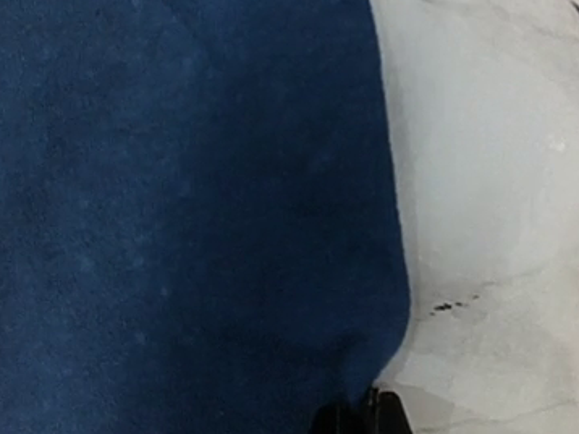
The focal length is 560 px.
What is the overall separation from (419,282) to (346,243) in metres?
0.01

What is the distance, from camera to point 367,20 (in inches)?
3.49

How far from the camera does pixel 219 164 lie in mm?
92

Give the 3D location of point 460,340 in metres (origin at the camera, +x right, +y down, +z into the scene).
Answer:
(0.031, 0.023, 0.099)

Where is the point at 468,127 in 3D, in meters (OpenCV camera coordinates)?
(0.031, -0.015, 0.092)

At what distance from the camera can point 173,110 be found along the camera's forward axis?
91 millimetres

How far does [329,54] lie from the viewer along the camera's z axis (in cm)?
8.9

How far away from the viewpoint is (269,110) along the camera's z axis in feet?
0.30

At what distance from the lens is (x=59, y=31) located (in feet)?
0.29

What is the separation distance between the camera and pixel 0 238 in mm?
93

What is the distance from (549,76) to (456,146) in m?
0.02

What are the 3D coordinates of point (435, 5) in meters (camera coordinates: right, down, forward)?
(0.025, -0.036, 0.089)

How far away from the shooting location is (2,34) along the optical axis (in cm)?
8.8

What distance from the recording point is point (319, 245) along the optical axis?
0.09 metres

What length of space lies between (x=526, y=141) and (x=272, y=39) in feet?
0.16

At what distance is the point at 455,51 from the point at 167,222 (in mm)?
58
